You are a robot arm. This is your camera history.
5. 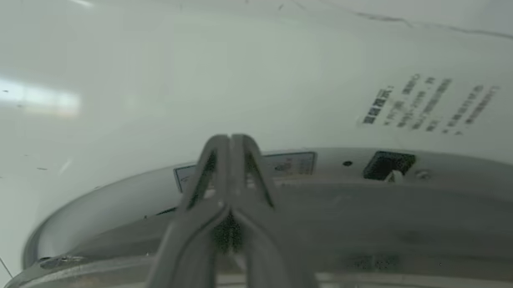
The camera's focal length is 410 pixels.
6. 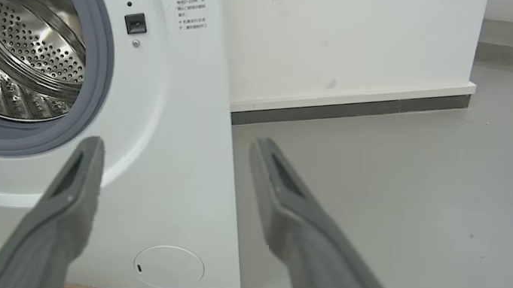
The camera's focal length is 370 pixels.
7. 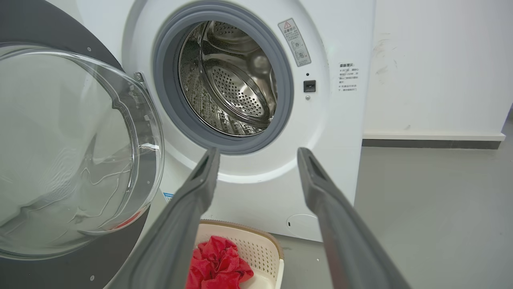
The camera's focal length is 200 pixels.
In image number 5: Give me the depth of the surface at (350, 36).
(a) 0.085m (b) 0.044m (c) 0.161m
c

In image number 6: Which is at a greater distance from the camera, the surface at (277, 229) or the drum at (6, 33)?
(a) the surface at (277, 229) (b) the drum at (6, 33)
b

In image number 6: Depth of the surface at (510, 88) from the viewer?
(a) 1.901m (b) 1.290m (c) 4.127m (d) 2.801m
b

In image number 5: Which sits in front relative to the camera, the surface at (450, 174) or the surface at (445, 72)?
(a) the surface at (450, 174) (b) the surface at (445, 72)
b

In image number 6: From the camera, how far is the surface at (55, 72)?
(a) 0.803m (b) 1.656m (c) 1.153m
a

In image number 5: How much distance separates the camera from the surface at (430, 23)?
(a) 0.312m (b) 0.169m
b

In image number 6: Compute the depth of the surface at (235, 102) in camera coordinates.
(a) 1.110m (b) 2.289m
a

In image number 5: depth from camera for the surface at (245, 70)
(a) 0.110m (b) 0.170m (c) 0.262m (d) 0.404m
b

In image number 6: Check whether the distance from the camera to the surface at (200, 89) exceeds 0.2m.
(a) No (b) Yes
b

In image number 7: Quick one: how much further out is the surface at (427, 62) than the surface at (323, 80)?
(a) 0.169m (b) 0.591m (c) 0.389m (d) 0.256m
c

